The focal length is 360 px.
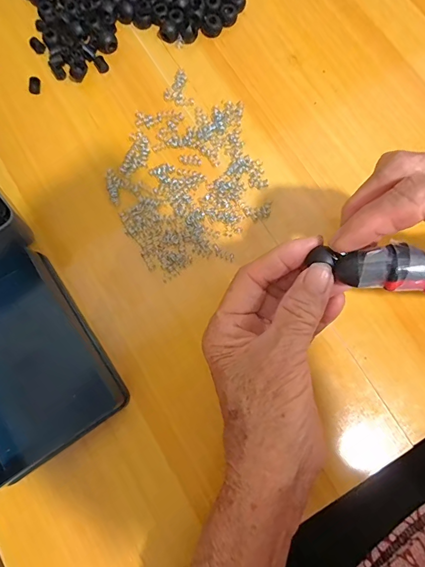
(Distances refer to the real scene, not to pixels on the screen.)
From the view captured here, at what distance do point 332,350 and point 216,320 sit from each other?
0.411 feet

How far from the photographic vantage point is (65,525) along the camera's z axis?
260 millimetres

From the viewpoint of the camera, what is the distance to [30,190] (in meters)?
0.321

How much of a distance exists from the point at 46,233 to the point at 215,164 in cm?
15.9

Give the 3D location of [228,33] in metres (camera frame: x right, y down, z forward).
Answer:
(0.016, -0.244, 0.351)

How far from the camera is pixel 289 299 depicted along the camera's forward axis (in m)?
0.198

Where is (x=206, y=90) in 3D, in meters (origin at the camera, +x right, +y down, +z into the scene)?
(-0.006, -0.182, 0.339)

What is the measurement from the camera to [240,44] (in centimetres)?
34.9

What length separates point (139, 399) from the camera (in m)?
0.279

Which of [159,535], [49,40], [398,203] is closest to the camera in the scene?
[398,203]

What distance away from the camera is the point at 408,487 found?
479mm

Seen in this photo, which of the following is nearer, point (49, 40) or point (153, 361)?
point (153, 361)

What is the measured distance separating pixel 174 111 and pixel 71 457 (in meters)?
0.304

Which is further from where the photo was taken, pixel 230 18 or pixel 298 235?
pixel 230 18

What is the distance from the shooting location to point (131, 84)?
341 mm

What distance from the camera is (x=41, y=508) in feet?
0.862

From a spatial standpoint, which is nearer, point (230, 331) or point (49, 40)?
point (230, 331)

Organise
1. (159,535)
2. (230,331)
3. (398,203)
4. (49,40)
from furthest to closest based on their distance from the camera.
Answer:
(49,40) > (159,535) > (230,331) > (398,203)

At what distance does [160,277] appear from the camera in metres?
0.301

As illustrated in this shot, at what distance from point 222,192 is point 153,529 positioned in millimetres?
267

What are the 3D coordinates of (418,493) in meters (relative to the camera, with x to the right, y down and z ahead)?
(0.271, 0.276, 0.474)

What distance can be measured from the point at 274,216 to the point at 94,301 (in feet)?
0.548

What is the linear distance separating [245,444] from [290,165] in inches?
9.45
